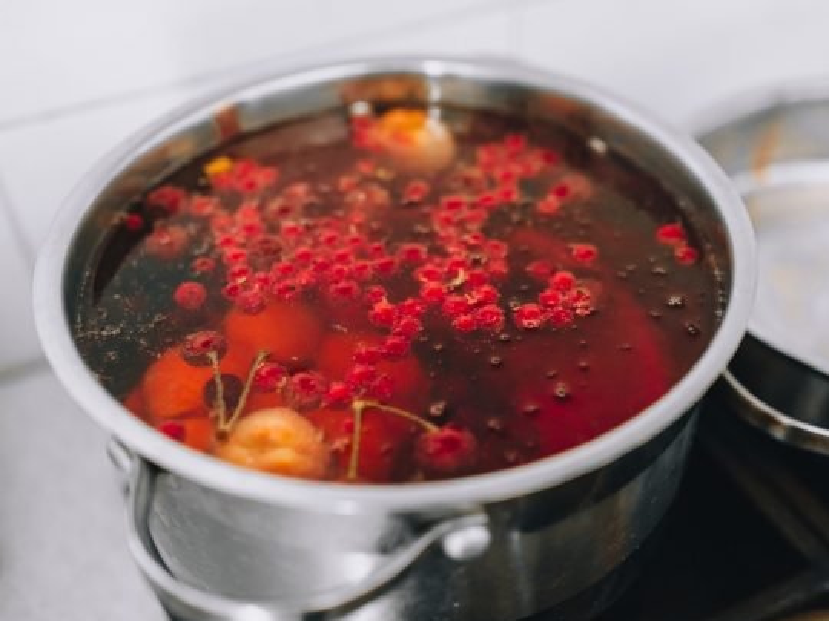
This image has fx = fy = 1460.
The range from the camera to the pot rim at (390, 492) is 45.3cm.
From the peach piece at (277, 445) to the pot rim at (390, 492) it is 7.3cm.
The point at (297, 152) sits 65.4cm from the camera.
The point at (564, 433) and the point at (0, 427) sit about 29.2cm from each other.
